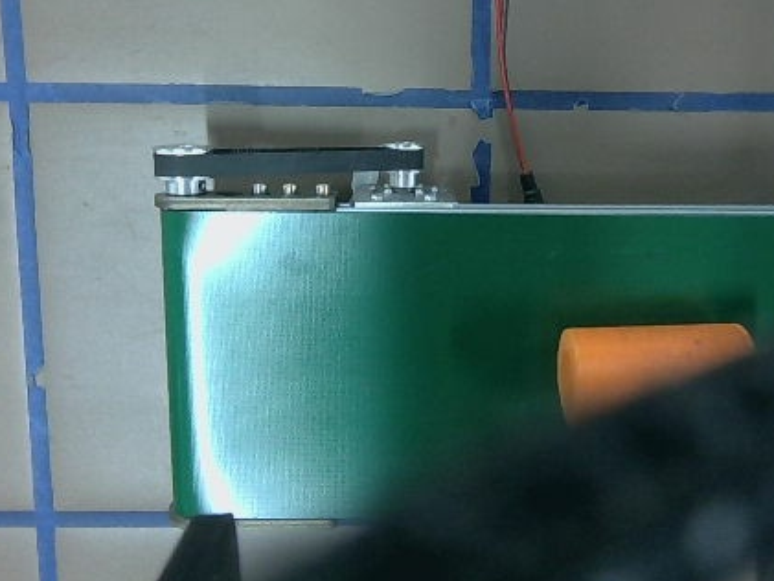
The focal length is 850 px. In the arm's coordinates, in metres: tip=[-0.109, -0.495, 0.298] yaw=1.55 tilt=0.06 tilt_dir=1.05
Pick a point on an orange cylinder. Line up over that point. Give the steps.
Orange cylinder: at (609, 364)
Where the gripper would land: (490, 527)
Gap right in the image ≈ 0.077 m
Gap up in the image ≈ -0.036 m, after correcting for the viewing angle (in raw pixels, the point is above the landing spot)
Image right, in the arm's axes = (cos(yaw), sin(yaw)) = (cos(1.55), sin(1.55)) = (0.021, 1.000)
Image up, in the arm's axes = (-sin(yaw), cos(yaw)) = (-1.000, 0.021)
Move = gap right × image right + gap up × image up = 0.077 × (0.021, 1.000) + (-0.036) × (-1.000, 0.021) = (0.038, 0.076) m
Target = tip + move = (-0.109, -0.495) + (0.038, 0.076) = (-0.071, -0.419) m
Length of the move = √(0.038² + 0.076²) = 0.085 m
Lined up to begin with (within 0.02 m)? 0.085 ≥ 0.02, so no
